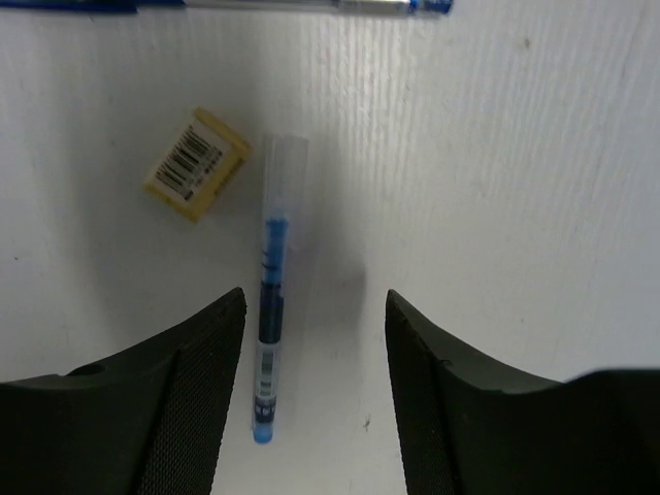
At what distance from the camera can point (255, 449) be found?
7.88 inches

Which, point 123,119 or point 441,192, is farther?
point 441,192

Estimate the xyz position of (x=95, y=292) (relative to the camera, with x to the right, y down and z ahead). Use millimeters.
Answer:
(-93, 15, 159)

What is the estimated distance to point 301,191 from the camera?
15.2 cm

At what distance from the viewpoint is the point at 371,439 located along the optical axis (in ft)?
0.678

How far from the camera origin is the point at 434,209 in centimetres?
16.2

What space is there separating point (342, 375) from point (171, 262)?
9.2 cm

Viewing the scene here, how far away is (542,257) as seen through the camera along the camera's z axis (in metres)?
0.176

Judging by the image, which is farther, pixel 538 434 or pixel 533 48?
pixel 533 48

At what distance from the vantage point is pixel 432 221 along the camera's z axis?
0.536ft

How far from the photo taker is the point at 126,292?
0.160 m

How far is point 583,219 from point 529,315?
0.049 meters

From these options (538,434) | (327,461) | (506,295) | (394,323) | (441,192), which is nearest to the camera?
(538,434)

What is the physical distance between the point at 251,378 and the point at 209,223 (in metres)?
0.076

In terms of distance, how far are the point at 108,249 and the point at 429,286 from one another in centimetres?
13.0

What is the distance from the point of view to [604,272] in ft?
0.601

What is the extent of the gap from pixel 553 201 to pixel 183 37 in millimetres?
152

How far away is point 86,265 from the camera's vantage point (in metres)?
0.154

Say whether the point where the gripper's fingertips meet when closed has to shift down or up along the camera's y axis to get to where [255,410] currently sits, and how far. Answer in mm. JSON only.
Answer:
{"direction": "down", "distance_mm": 56}

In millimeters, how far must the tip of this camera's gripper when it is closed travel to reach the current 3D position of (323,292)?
21

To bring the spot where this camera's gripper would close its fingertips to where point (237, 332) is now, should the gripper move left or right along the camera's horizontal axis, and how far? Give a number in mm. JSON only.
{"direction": "left", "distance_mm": 25}

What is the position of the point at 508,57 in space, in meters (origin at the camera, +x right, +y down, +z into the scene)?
(0.064, -0.070, 0.142)

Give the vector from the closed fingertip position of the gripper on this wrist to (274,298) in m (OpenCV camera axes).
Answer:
(-0.016, 0.001, 0.012)

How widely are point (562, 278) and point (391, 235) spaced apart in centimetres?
8.5

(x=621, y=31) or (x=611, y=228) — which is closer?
(x=621, y=31)

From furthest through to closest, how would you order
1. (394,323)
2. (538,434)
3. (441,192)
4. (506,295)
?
1. (506,295)
2. (441,192)
3. (394,323)
4. (538,434)

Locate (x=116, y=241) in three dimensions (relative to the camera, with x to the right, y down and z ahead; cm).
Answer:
(-8.1, -0.4, 15.2)
